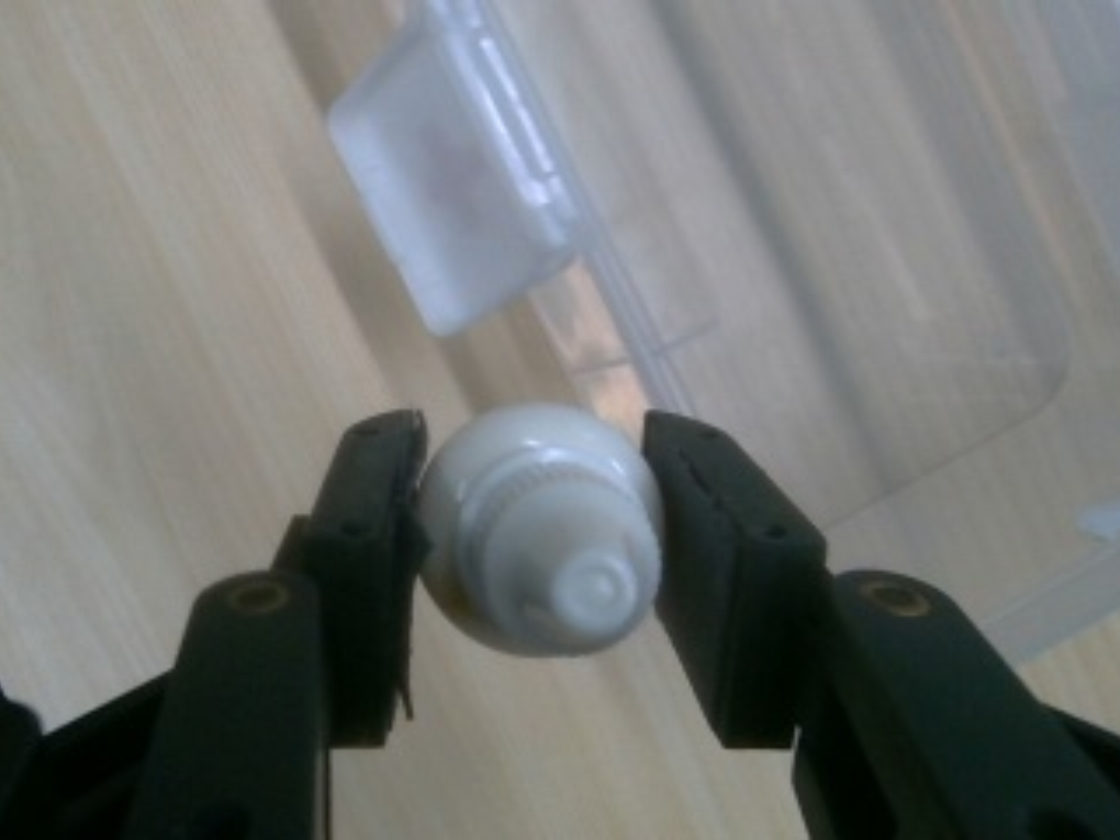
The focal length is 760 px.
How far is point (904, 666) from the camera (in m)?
0.060
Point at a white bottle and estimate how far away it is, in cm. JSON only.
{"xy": [537, 498], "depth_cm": 8.1}
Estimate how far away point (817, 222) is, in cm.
27.1
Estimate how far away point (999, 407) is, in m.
0.279
